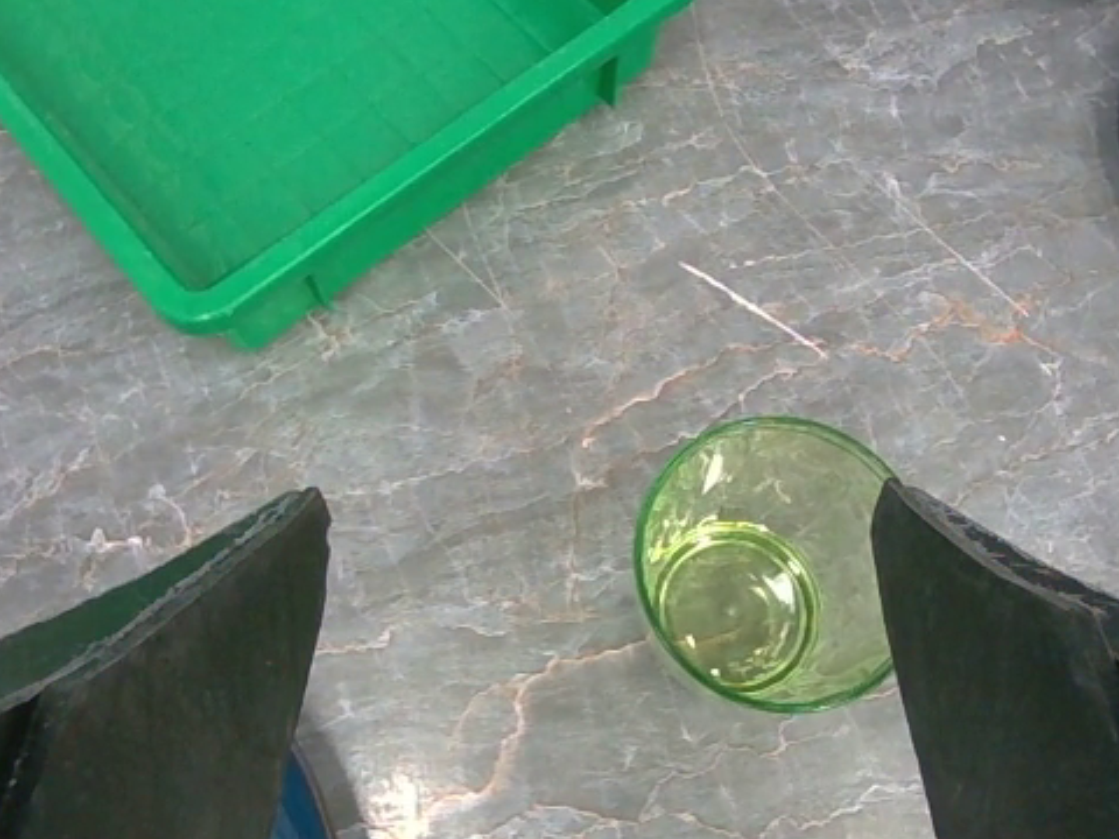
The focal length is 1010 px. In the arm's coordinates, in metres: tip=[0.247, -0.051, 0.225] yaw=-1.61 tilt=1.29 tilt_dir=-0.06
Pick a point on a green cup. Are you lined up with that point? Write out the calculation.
Green cup: at (754, 537)
Spot straight below the gripper: (577, 693)
Gap right in the image ≈ 0.064 m
Gap up in the image ≈ 0.055 m
Image right, in the arm's axes = (cos(yaw), sin(yaw)) = (cos(-1.61), sin(-1.61)) = (-0.039, -0.999)
Image up, in the arm's axes = (-sin(yaw), cos(yaw)) = (0.999, -0.039)
Move = gap right · image right + gap up · image up = 0.064 · (-0.039, -0.999) + 0.055 · (0.999, -0.039) = (0.052, -0.066) m
Target = tip + move = (0.247, -0.051) + (0.052, -0.066) = (0.299, -0.117) m
Distance to move = √(0.052² + (-0.066)²) = 0.084 m
Lined up (within 0.02 m)? 0.084 ≥ 0.02, so no
